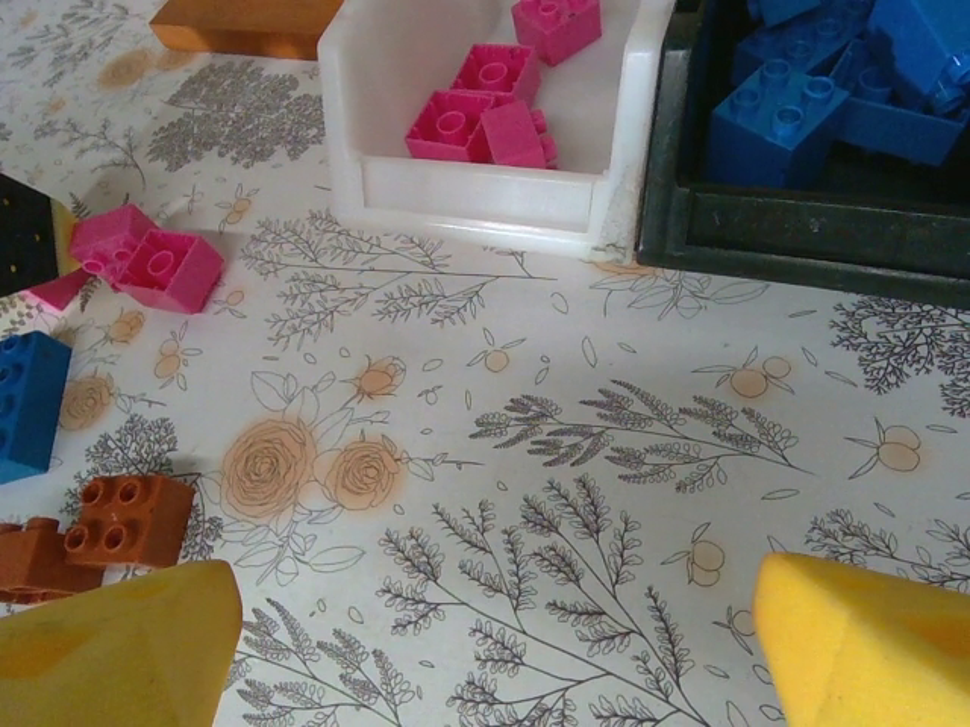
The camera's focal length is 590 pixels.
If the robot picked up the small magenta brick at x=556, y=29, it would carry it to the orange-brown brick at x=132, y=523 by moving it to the left in the frame.
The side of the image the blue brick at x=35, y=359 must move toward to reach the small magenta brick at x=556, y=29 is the right.
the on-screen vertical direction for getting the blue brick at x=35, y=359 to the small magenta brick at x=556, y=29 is up
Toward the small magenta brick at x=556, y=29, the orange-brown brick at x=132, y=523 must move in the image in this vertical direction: up.
